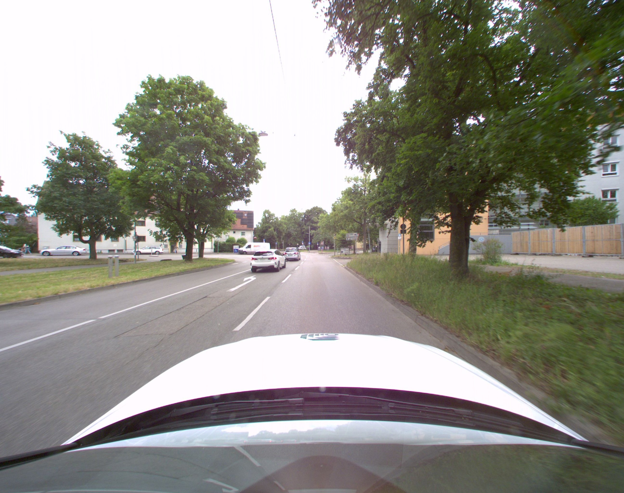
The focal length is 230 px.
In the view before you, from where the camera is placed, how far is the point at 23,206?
19.9m

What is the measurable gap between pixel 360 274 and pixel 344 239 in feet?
77.2

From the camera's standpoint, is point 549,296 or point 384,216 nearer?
point 549,296

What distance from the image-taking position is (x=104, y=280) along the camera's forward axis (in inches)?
435

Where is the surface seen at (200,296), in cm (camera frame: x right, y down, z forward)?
(-390, 171, 786)

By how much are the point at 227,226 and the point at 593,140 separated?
1105 inches

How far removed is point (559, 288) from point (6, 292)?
55.0 ft

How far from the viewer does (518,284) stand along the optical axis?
19.8 ft

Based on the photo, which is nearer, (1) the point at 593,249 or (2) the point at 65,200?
(1) the point at 593,249

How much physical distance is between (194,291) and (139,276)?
5.57 meters

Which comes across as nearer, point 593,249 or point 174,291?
point 174,291

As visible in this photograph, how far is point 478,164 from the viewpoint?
358cm

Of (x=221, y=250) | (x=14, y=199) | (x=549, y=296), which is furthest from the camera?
(x=221, y=250)

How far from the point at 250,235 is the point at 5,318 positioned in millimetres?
60235

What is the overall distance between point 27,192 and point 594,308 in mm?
33979

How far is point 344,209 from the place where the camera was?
3013 cm

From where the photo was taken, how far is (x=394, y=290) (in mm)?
6024

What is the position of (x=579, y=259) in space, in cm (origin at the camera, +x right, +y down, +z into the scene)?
(1708, 94, 1514)

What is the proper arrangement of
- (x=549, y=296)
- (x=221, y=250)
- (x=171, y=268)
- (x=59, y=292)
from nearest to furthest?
(x=549, y=296) < (x=59, y=292) < (x=171, y=268) < (x=221, y=250)

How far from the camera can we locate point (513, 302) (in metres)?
4.65

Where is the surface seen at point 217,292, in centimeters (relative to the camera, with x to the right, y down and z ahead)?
(-355, 170, 842)

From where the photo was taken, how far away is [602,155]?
2131 millimetres

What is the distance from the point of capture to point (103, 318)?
5.46 metres
